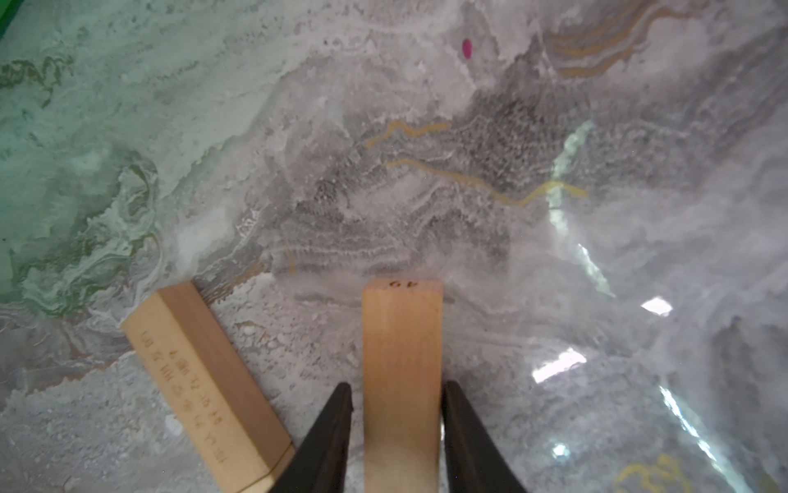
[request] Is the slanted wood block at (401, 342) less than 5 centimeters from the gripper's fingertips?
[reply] yes
